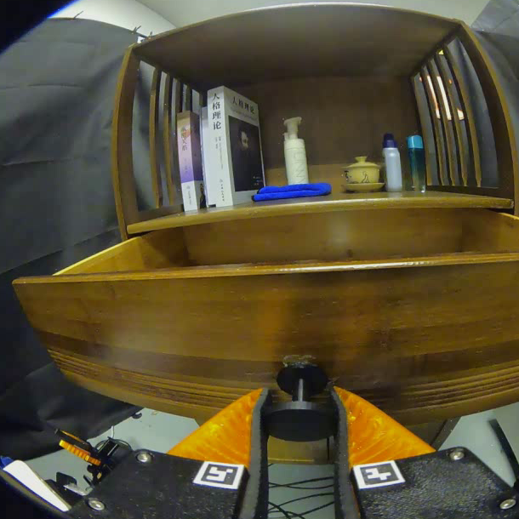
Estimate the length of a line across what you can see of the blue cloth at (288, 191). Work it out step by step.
True size ≈ 14.6 cm
Edges: (254, 195), (331, 188)
Apparent size = √((331 - 254)² + (195 - 188)²) = 77 px
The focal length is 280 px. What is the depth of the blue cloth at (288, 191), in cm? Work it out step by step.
Depth = focal length · true size / apparent size = 280 · 14.6 / 77 = 53.1 cm
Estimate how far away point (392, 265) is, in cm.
12.7
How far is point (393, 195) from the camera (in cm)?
35.9
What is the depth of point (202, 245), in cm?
44.1
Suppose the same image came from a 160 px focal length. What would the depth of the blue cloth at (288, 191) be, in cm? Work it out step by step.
Depth = focal length · true size / apparent size = 160 · 14.6 / 77 = 30.3 cm
